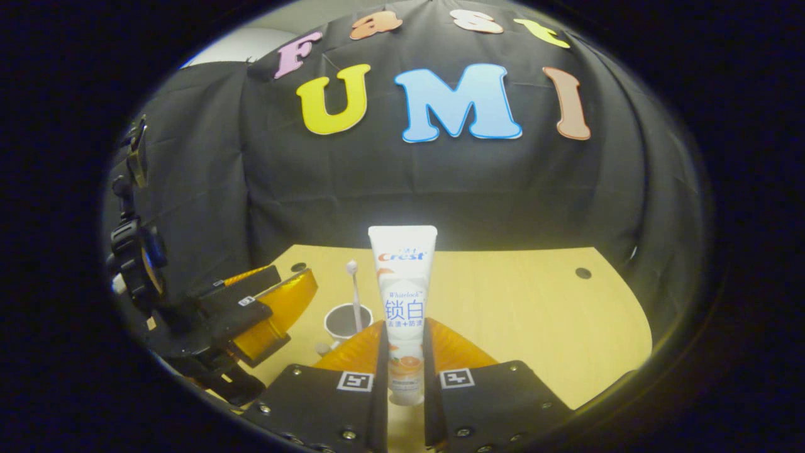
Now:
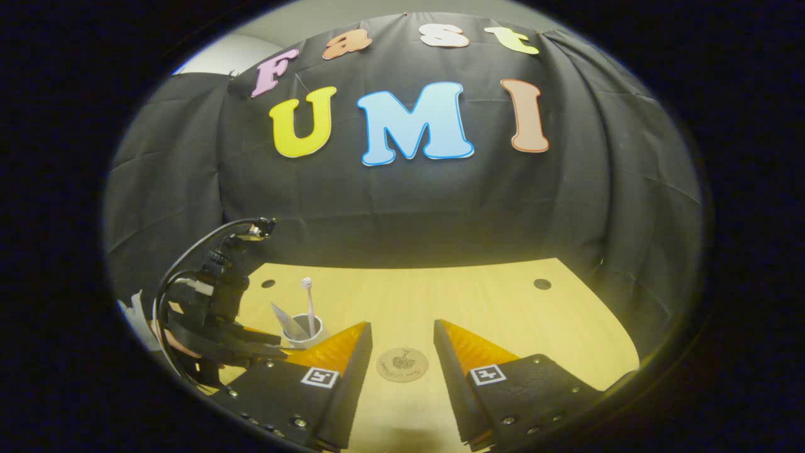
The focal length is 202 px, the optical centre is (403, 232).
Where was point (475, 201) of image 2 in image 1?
[521, 184]
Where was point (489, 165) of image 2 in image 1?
[534, 149]
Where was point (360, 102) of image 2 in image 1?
[397, 79]
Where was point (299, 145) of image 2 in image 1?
[332, 122]
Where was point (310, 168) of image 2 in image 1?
[344, 145]
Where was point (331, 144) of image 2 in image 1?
[367, 121]
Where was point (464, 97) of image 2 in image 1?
[508, 79]
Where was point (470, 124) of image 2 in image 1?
[516, 106]
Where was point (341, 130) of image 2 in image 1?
[377, 107]
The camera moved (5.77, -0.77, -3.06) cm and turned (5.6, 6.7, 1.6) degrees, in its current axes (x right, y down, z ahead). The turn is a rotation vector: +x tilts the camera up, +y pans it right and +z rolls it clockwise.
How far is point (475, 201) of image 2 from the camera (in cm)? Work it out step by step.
Same point in image 1: (521, 184)
Lens distortion: too large to triangulate
Depth by eye ≈ 59.4 cm
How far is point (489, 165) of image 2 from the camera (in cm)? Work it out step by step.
Same point in image 1: (534, 149)
Lens distortion: too large to triangulate
Depth by eye ≈ 54.5 cm
